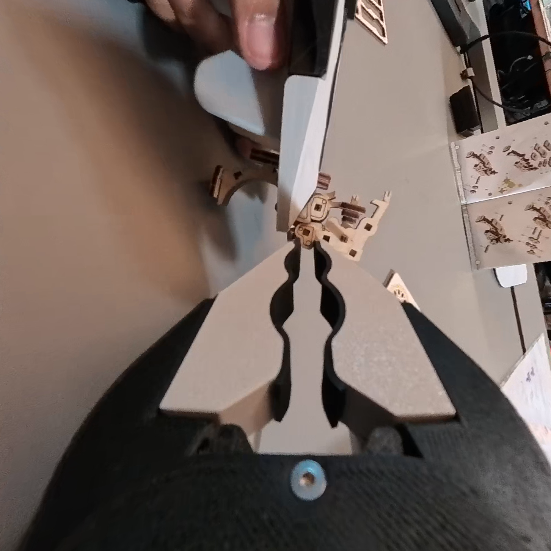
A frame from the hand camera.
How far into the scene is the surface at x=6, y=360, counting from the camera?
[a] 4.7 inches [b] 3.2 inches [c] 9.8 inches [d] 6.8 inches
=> a
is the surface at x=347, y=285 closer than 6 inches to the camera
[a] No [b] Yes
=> b
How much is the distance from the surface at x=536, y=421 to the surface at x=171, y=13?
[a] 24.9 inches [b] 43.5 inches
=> a
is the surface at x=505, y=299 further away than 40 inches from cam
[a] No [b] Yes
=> a
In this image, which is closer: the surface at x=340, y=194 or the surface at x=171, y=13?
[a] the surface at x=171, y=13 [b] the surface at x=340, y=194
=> a
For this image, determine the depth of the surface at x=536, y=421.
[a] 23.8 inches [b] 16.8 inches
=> b
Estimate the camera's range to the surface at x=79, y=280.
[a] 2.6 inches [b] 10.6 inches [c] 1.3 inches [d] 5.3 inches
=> d
